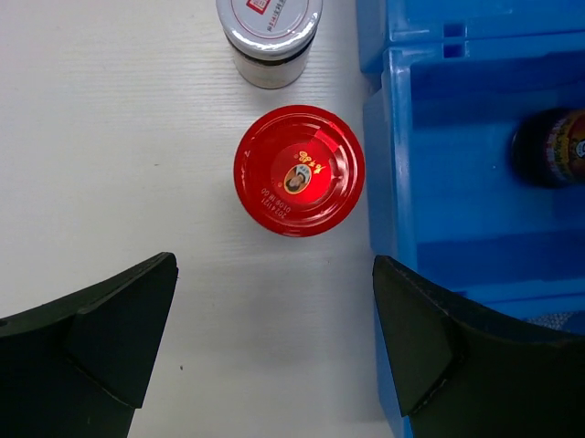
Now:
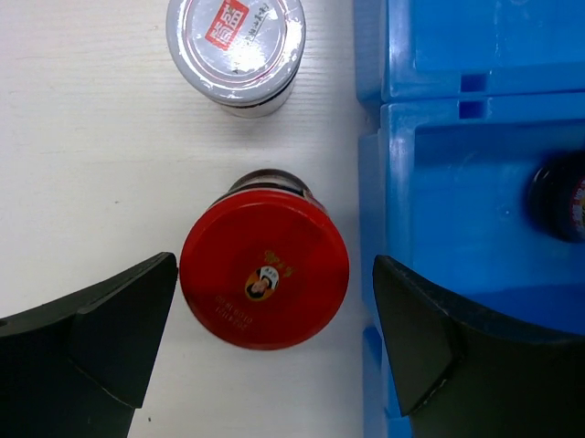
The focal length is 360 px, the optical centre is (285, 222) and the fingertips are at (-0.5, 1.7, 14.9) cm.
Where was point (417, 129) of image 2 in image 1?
[412, 66]
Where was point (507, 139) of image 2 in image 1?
[489, 102]
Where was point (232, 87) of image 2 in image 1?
[265, 41]
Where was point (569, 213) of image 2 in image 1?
[544, 156]
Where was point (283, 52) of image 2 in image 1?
[306, 15]
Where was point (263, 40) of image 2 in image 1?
[291, 6]
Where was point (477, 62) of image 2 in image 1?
[456, 14]
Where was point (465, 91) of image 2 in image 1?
[448, 36]
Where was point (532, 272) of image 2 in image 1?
[520, 220]
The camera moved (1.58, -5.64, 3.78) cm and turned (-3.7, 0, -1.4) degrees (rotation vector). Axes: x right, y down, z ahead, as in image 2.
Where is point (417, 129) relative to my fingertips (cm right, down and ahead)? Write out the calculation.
Match in image 1: (412, 66)
Lens distortion: small
Corrected for the turn = (412, 66) rotated by (3.7, 0, 1.4) degrees = (420, 41)
Shift in y = 41 - 129 = -88 px
Pixels from centre = 41 - 222 = -181 px
Depth = (focal length × move down - pixels from centre × move ahead) / shift = (360 × (-5.64) - (-181) × 3.78) / (-88) = (-2030.4 - (-684.18)) / (-88) = -1346.22 / (-88) = 15.3 cm
Right of the camera = (x - centre x) × depth / focal length = (417 - 285) × 15.3 / 360 = 5.6 cm
Down from the camera = (y - centre y) × depth / focal length = (129 - 222) × 15.3 / 360 = -4.0 cm
From the fingertips = (right, down, depth) - fingertips = (5.6, -4.0, 15.3) - (-0.5, 1.7, 14.9) = (6.1, -5.7, 0.4) cm
Between the fingers? no
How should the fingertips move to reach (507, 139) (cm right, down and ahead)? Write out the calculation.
Match in image 1: (489, 102)
Lens distortion: small
Corrected for the turn = (489, 102) rotated by (3.7, 0, 1.4) degrees = (497, 81)
Shift in y = 81 - 139 = -58 px
Pixels from centre = 81 - 222 = -141 px
Depth = (focal length × move down - pixels from centre × move ahead) / shift = (360 × (-5.64) - (-141) × 3.78) / (-58) = (-2030.4 - (-532.98)) / (-58) = -1497.42 / (-58) = 25.8 cm
Right of the camera ≈ 16.1 cm
Down from the camera ≈ -6.1 cm
From the fingertips = (right, down, depth) - fingertips = (16.1, -6.1, 25.8) - (-0.5, 1.7, 14.9) = (16.6, -7.8, 10.9) cm
Between the fingers? no
